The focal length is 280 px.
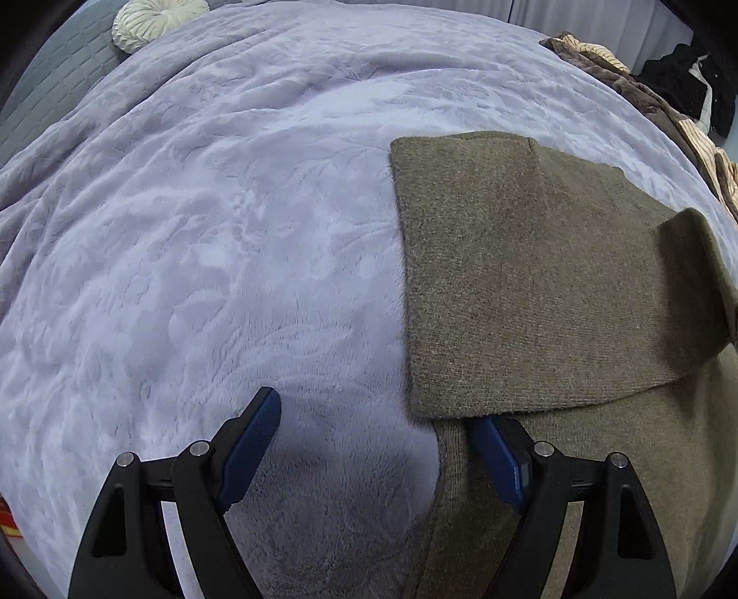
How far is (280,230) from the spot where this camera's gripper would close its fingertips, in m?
0.093

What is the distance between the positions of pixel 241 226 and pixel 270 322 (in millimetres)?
65

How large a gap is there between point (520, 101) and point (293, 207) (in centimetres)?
24.8

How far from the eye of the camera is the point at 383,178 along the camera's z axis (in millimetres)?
152

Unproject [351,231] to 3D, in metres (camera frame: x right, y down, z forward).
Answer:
(-0.010, -0.041, 0.140)

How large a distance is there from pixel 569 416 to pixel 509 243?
0.088m

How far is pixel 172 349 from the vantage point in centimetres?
11.5

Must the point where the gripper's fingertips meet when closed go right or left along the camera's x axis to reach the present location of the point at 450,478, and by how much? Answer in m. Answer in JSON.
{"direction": "right", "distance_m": 0.030}

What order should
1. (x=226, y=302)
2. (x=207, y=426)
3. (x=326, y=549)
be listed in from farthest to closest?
(x=226, y=302)
(x=207, y=426)
(x=326, y=549)

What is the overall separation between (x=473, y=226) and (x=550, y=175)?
8.7cm

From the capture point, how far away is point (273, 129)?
18.6cm

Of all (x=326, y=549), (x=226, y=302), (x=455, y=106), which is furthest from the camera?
(x=455, y=106)

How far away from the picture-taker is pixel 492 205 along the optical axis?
5.31 inches

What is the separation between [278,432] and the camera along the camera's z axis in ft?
0.333

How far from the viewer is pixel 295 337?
0.387 feet

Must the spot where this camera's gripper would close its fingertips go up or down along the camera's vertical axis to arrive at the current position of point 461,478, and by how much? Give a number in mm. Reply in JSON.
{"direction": "down", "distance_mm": 27}

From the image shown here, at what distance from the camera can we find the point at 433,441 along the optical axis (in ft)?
0.326

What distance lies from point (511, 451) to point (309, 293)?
0.335 feet

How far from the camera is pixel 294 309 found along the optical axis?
123 millimetres

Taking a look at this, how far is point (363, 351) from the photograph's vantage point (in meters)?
0.115

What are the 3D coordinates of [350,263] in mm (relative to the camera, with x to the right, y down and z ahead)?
(-10, -23, 132)

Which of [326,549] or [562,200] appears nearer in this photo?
[326,549]

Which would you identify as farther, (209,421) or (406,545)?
(209,421)

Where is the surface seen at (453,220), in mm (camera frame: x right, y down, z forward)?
(40, -46, 131)

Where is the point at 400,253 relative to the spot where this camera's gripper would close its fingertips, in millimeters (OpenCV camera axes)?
(14, -63, 3)

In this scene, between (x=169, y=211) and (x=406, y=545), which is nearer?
(x=406, y=545)

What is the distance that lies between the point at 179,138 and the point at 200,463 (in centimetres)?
25.8
